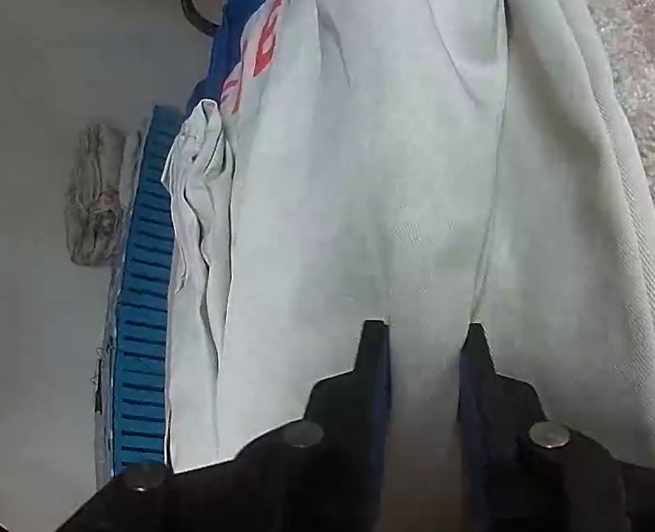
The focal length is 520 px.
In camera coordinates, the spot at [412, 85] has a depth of 14 cm.
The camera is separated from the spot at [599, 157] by 10 cm.
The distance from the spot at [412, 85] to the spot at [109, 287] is 285 cm.
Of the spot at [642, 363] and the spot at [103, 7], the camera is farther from the spot at [103, 7].
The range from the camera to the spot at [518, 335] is 12 cm.
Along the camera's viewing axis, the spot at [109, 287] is 270 cm out.
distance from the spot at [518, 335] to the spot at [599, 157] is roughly 5 cm
